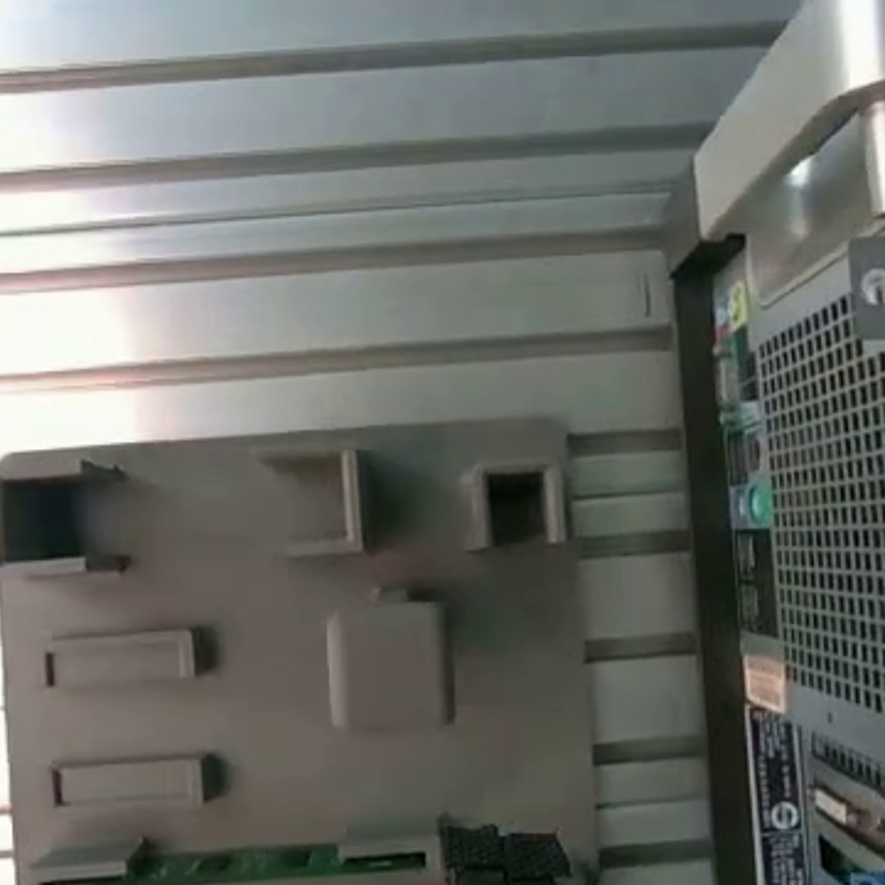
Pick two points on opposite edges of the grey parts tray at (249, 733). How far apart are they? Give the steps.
Physical size ~ 21.8 cm
Edges: (6, 735), (590, 691)
Apparent size = sqrt((590 - 6)**2 + (735 - 691)**2) = 586 px
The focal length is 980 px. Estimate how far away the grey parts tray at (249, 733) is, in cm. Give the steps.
Depth = focal length * physical size / apparent size = 980 * 21.8 / 586 = 36.5 cm
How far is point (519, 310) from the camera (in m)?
0.38
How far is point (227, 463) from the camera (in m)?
0.36
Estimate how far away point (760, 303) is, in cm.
31.5
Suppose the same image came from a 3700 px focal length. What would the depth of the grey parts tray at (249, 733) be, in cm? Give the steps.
Depth = focal length * physical size / apparent size = 3700 * 21.8 / 586 = 137.6 cm
